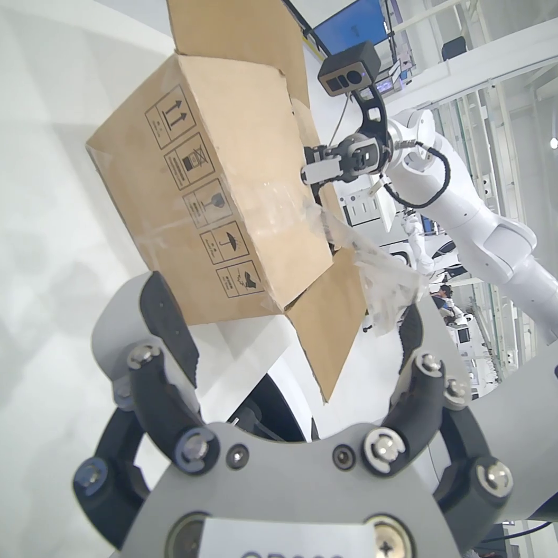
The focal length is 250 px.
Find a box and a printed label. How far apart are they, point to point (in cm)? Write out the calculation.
Box: at (199, 159), depth ≈ 21.5 cm
Printed label: at (171, 119), depth ≈ 20.8 cm
Difference in the image plane ≈ 4.0 cm
Depth difference = 21.5 - 20.8 = 0.7 cm
Straight-line distance = √(difference in the image plane² + depth difference²) = √(4.0² + 0.7²) = 4.1 cm
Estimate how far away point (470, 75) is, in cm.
433.9
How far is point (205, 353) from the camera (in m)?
0.349
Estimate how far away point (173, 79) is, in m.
0.193
